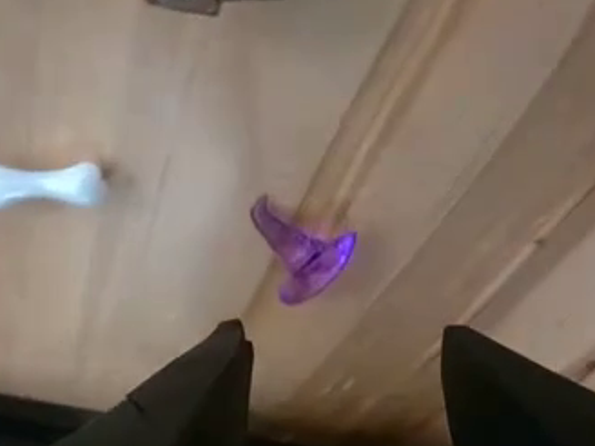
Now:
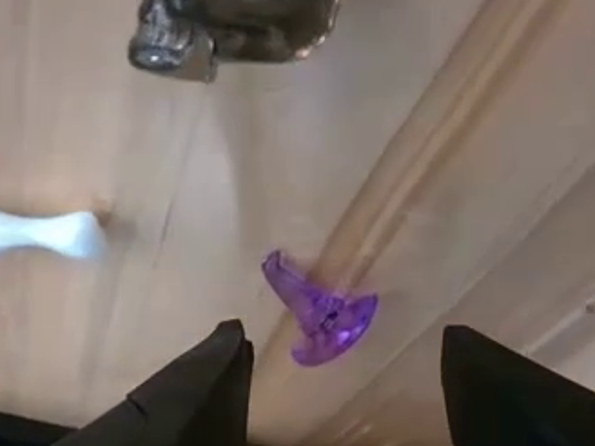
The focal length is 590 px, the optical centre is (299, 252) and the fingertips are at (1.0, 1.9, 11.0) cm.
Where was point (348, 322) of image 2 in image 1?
[330, 261]
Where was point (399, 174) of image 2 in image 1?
[371, 115]
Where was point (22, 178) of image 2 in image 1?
[30, 131]
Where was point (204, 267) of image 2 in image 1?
[197, 215]
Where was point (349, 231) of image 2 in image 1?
[329, 172]
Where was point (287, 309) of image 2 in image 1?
[274, 253]
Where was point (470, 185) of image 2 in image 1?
[432, 122]
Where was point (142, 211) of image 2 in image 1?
[141, 159]
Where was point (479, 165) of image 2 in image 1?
[439, 102]
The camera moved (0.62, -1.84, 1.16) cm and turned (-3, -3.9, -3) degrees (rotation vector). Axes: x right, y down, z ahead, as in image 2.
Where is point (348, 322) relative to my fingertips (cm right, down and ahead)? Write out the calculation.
Match in image 1: (330, 261)
Lens distortion: small
Corrected for the turn = (330, 261) rotated by (3, 3.9, 3) degrees = (371, 233)
Parallax in y = 233 − 322 = -89 px
Pixels from centre = 233 − 252 = -19 px
Depth = (focal length × move down − pixels from centre × move ahead) ÷ parallax = (590 × (-1.84) − (-19) × 1.16) ÷ (-89) = (-1085.6 − (-22.04)) ÷ (-89) = -1063.56 ÷ (-89) = 12.0 cm
Right of the camera = (x − centre x) × depth ÷ focal length = (348 − 299) × 12.0 ÷ 590 = 1.0 cm
Down from the camera = (y − centre y) × depth ÷ focal length = (322 − 252) × 12.0 ÷ 590 = 1.4 cm
From the fingertips = (right, down, depth) − fingertips = (1.0, 1.4, 12.0) − (1.0, 1.9, 11.0) = (0.0, -0.5, 1.0) cm
Between the fingers? maybe
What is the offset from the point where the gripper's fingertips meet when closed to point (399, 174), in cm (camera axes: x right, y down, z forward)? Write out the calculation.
Match in image 1: (371, 115)
Lens distortion: small
Corrected for the turn = (371, 115) rotated by (3, 3.9, 3) degrees = (422, 85)
Parallax in y = 85 − 174 = -89 px
Pixels from centre = 85 − 252 = -167 px
Depth = (focal length × move down − pixels from centre × move ahead) ÷ parallax = (590 × (-1.84) − (-167) × 1.16) ÷ (-89) = (-1085.6 − (-193.72)) ÷ (-89) = -891.88 ÷ (-89) = 10.0 cm
Right of the camera = (x − centre x) × depth ÷ focal length = (399 − 299) × 10.0 ÷ 590 = 1.7 cm
Down from the camera = (y − centre y) × depth ÷ focal length = (174 − 252) × 10.0 ÷ 590 = -1.3 cm
From the fingertips = (right, down, depth) − fingertips = (1.7, -1.3, 10.0) − (1.0, 1.9, 11.0) = (0.7, -3.2, -1.0) cm
Between the fingers? no
